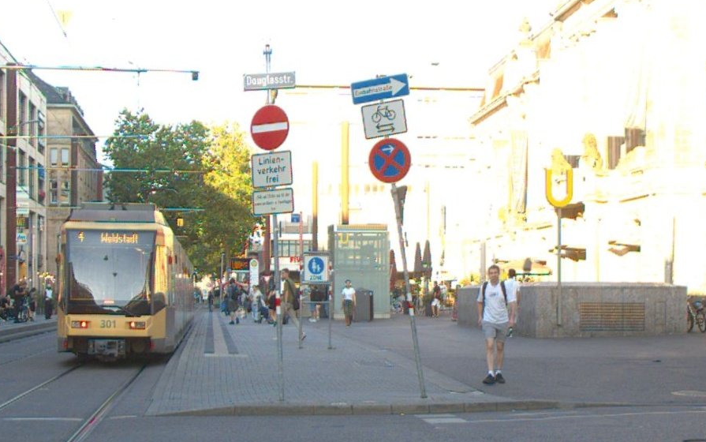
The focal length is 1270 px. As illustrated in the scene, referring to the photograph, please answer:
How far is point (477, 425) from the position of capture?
14.6 m

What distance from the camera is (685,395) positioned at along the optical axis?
18832 mm

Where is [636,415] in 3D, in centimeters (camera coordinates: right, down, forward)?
(353, 231, 1580)

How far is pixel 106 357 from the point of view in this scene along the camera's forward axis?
26.5 metres

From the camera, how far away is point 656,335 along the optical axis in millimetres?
34909

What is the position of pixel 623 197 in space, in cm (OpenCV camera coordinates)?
(1434, -115, 6787)

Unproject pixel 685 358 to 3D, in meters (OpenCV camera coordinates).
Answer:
(6.83, 2.71, 26.20)

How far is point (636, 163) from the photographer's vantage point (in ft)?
222

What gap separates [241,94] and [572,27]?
214 ft

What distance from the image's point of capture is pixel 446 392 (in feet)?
61.7

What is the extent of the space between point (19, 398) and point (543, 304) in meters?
19.5

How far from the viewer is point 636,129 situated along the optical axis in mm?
67620

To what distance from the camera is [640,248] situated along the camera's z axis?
6727cm

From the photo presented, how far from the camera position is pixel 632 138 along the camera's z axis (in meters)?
68.1
